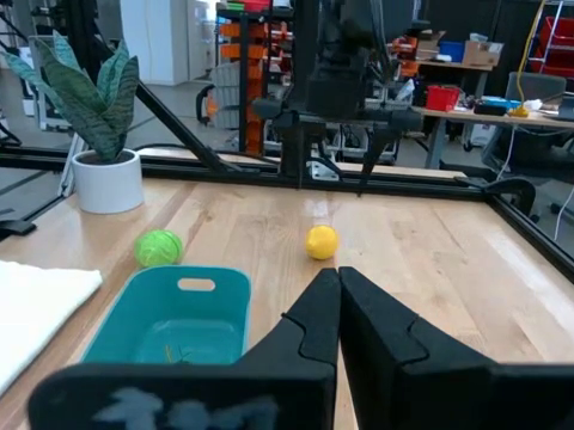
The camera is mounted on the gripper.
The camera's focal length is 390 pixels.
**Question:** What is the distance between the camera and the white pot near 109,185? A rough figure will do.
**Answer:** about 57 cm

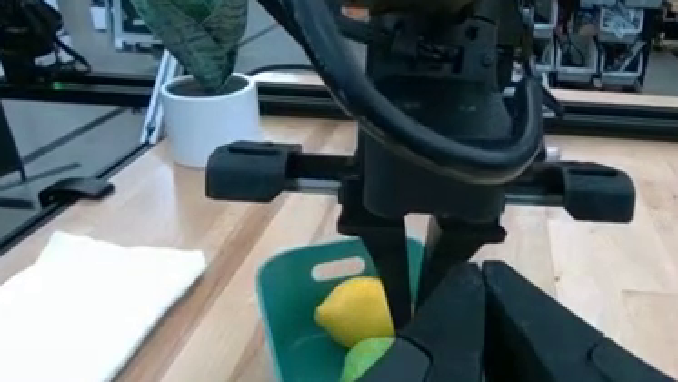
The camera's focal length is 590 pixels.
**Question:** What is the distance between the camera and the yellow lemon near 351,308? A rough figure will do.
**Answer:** about 35 cm

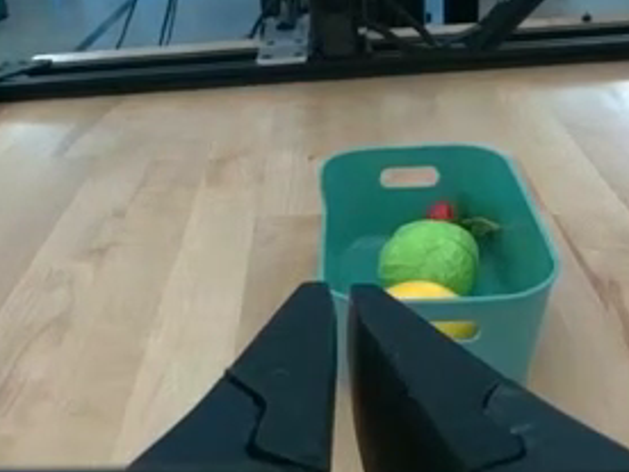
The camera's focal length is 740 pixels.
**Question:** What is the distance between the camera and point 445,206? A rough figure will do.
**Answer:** about 42 cm

